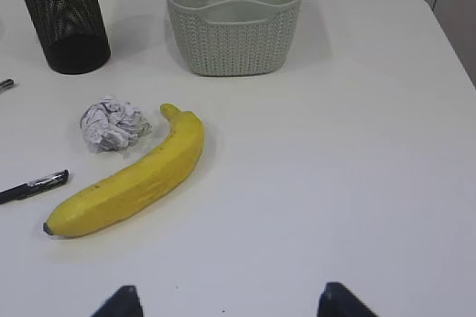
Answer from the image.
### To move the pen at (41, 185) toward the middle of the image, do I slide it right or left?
right

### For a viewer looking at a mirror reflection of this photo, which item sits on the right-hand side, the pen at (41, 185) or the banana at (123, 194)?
the pen

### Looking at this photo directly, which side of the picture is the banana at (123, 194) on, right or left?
left

